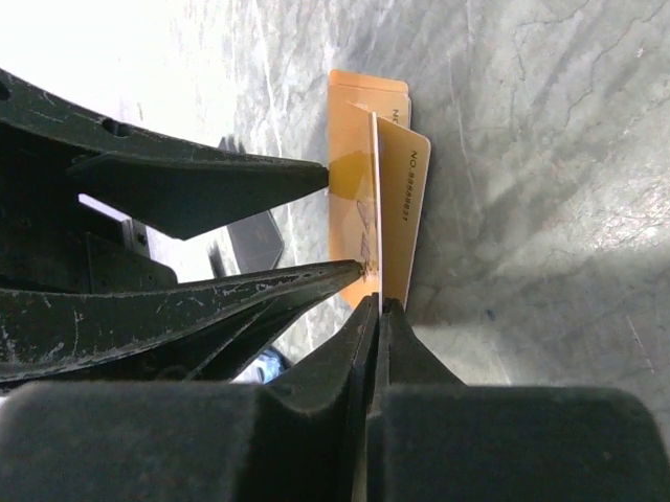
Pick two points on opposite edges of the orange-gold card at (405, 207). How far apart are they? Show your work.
Real size ~ 5.9 cm
Edges: (403, 128), (408, 296)
Size in the image = sqrt((408 - 403)**2 + (296 - 128)**2) = 168 px
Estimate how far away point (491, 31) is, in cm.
11.8
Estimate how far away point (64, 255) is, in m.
0.146
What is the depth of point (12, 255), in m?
0.128
